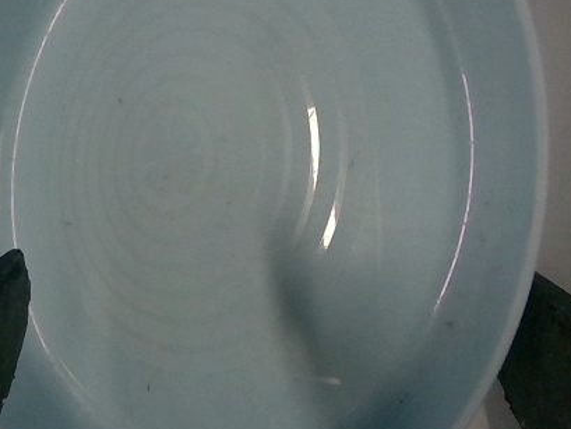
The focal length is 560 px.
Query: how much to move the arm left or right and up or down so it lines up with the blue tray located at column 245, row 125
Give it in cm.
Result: 0.1 cm left / 0.9 cm up
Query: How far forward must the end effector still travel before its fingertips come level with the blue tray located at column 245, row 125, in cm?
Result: 4.1 cm
